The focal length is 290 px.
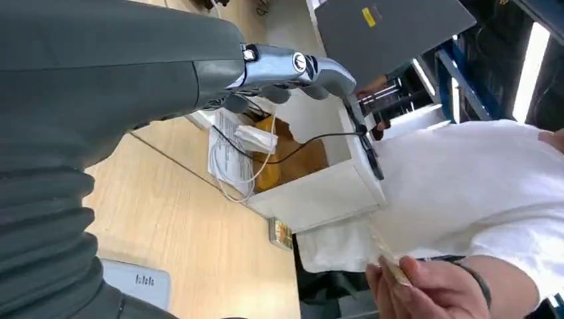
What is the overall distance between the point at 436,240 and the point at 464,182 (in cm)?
14.1

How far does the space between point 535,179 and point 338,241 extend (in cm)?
43.4

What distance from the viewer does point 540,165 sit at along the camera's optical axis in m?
0.58

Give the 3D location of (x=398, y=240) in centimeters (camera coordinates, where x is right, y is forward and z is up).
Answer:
(27.3, 67.0, -18.6)

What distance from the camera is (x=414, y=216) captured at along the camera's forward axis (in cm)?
64.9

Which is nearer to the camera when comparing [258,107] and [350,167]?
[350,167]

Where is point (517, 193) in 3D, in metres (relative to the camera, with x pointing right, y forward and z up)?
(0.469, 0.567, -0.064)

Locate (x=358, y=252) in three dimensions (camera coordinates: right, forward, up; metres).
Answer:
(0.194, 0.730, -0.232)

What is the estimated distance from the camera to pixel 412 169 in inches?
26.88

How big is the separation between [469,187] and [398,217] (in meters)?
0.16

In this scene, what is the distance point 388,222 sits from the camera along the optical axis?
0.68 meters

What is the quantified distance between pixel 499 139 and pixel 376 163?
28.1 centimetres

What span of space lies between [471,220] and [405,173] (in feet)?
0.54

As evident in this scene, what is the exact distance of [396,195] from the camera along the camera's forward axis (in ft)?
2.23

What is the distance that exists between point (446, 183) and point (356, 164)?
0.863ft

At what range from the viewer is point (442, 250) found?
63.6 cm

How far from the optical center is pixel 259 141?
63.9cm

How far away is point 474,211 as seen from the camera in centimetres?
59.2

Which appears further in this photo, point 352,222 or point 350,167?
point 352,222

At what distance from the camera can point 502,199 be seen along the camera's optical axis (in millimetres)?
575
